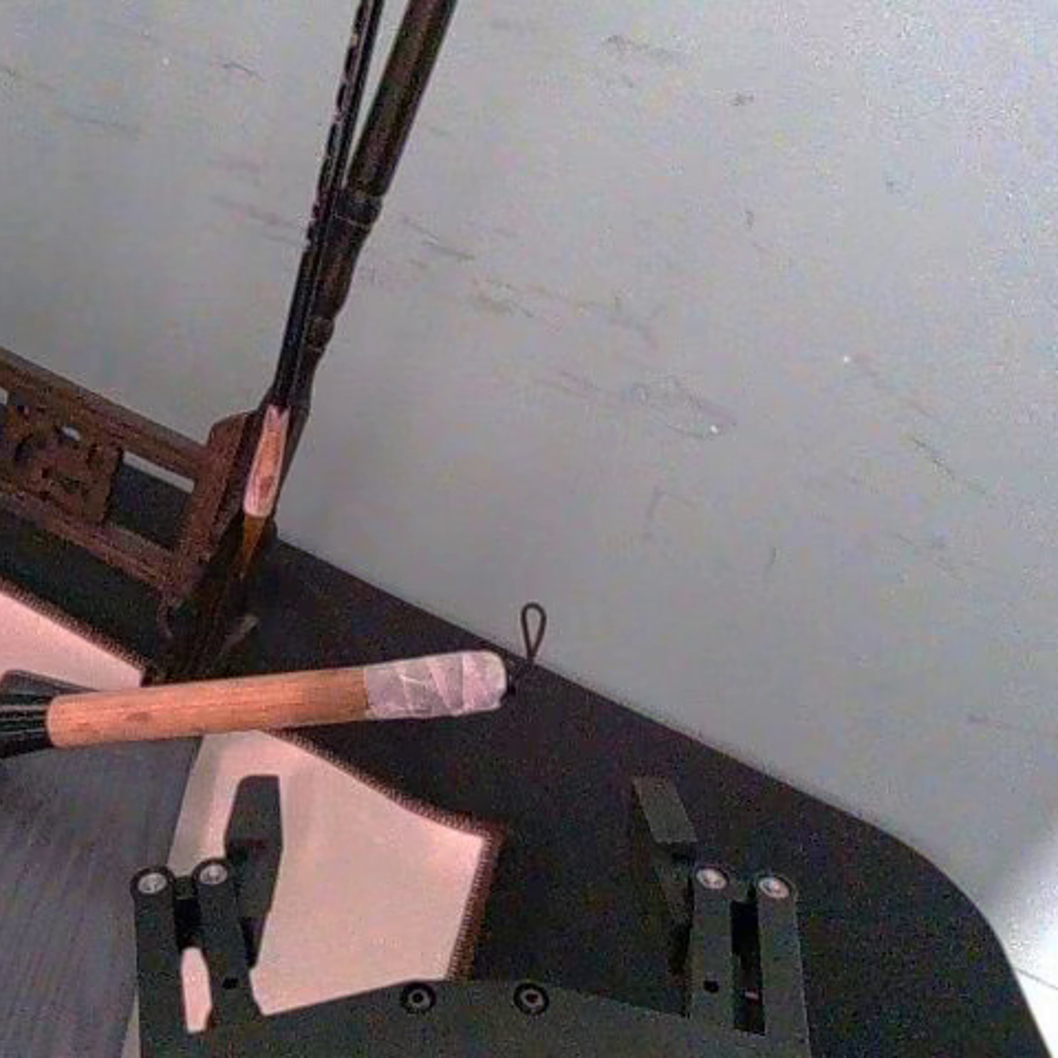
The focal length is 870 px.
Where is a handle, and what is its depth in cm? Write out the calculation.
Position in the image: (444, 684)
Edges: (47, 725), (505, 679)
Size in the image = sqrt((505 - 47)^2 + (725 - 679)^2) = 460 px
Physical size ≈ 11.3 cm
Depth = focal length * physical size / size in the image = 870 * 11.3 / 460 = 21.4 cm
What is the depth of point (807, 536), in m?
0.421
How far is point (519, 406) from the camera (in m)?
0.436
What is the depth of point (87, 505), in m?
0.326
